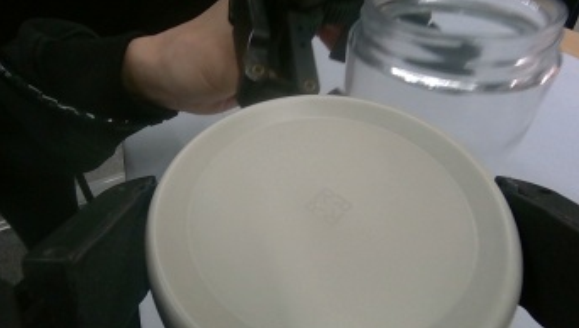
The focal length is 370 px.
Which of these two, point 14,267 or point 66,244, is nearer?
point 66,244

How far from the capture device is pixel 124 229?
0.238 feet

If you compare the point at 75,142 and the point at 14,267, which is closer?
the point at 75,142

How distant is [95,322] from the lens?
62mm

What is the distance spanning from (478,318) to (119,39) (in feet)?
0.863

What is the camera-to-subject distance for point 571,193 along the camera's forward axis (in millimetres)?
281

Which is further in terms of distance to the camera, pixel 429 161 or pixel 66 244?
pixel 429 161

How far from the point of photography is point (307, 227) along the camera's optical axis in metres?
0.075

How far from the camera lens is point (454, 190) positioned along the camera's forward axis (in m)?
0.082

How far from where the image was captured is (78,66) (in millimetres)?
245

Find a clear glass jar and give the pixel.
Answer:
(461, 60)

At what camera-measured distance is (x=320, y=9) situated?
181 mm

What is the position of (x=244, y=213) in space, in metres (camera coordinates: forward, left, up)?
(0.077, 0.009, -0.010)

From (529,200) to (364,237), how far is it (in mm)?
36

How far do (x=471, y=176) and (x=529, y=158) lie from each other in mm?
279

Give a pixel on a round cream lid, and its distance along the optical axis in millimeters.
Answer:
(334, 237), 74 millimeters

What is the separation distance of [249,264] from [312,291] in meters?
0.013

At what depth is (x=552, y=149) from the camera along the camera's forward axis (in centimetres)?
31.6

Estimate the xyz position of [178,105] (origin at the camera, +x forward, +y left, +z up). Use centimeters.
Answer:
(25.3, 7.6, 4.0)
